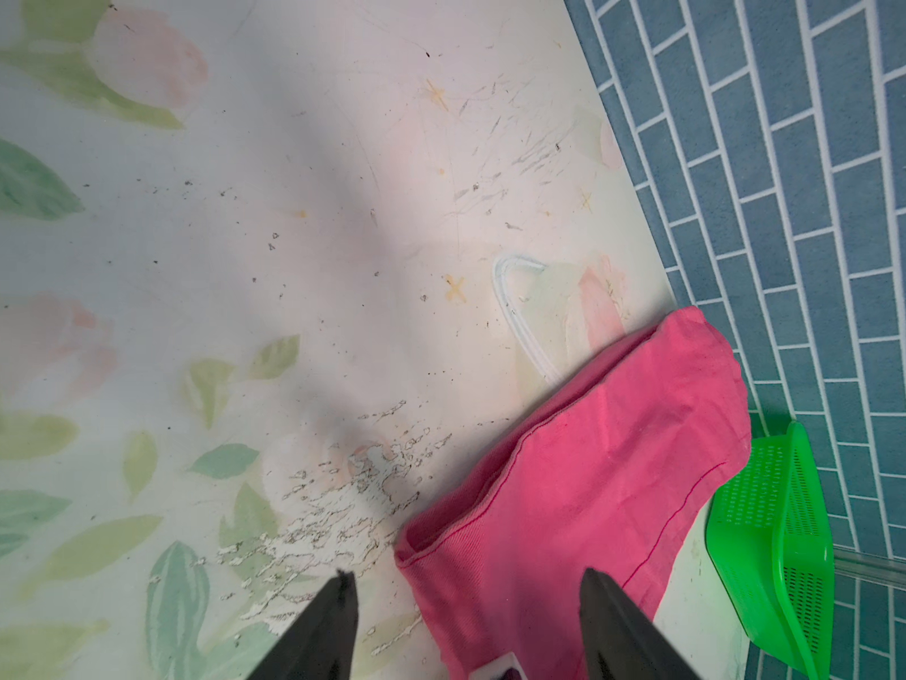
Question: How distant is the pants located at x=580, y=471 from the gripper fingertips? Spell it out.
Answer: twenty-eight centimetres

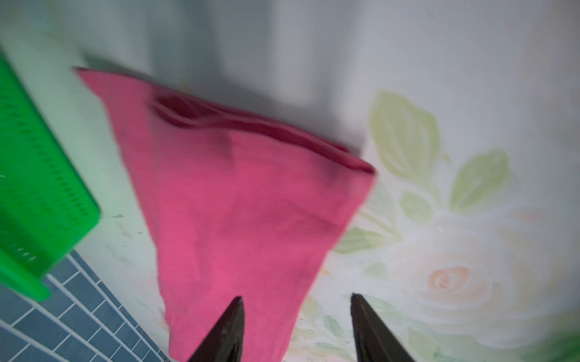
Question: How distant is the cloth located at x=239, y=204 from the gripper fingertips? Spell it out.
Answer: nine centimetres

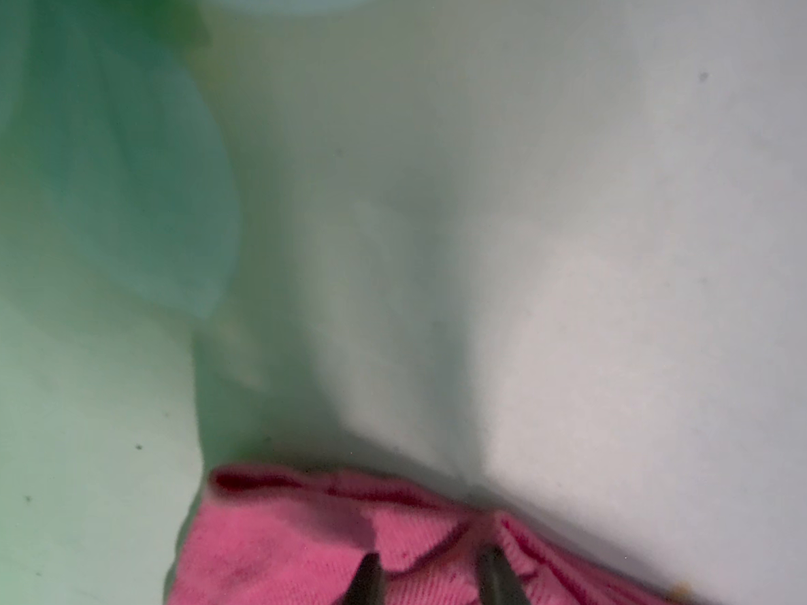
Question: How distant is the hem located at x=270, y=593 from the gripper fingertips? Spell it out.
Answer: five centimetres

